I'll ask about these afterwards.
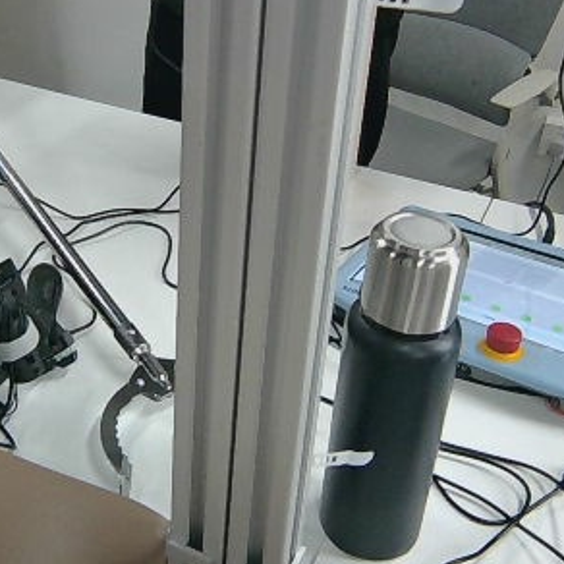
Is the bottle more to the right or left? right
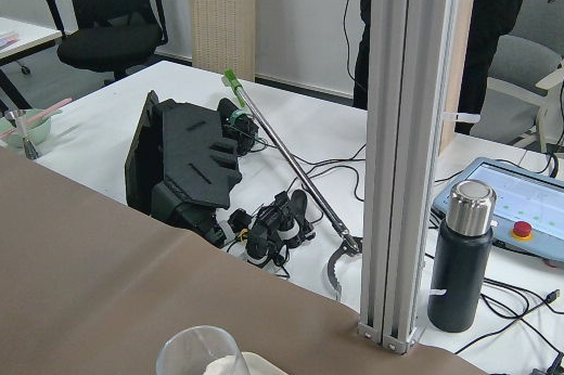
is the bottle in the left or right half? right
